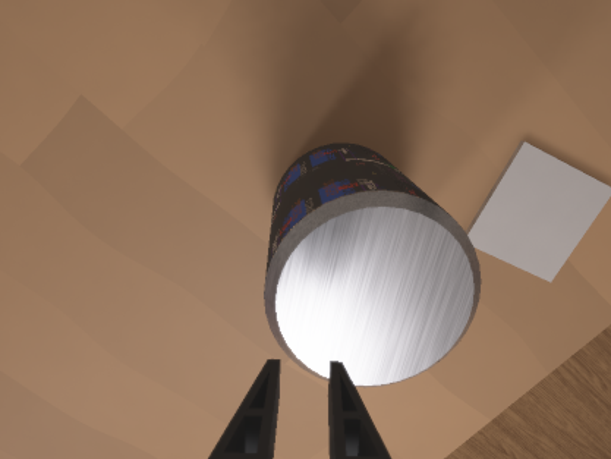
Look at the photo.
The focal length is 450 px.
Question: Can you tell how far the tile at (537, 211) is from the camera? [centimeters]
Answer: 25.4

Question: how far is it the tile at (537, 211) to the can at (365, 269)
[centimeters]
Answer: 15.7

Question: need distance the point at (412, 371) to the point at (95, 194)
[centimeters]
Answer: 18.6

